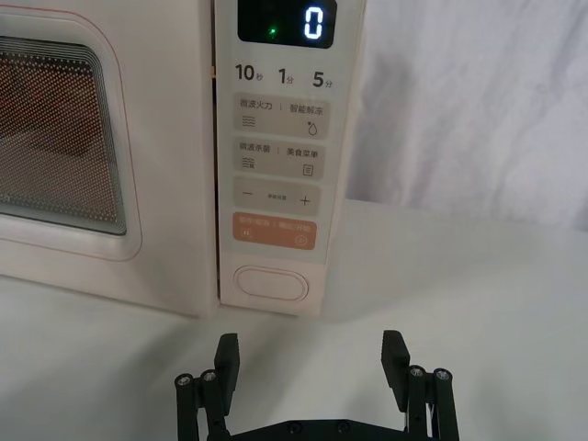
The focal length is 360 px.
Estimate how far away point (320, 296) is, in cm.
27.7
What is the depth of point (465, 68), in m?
0.506
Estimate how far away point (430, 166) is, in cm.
57.3
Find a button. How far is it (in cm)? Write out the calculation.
Pixel: (270, 284)
Opposite edges: (234, 277), (308, 289)
Apparent span = √((308 - 234)² + (289 - 277)²) = 75 px
Real span ≈ 5.7 cm
Depth = focal length · real span / apparent span = 360 · 5.7 / 75 = 27.4 cm
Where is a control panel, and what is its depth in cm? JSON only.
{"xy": [277, 166], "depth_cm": 23.1}
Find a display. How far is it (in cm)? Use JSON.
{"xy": [286, 22], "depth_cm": 19.3}
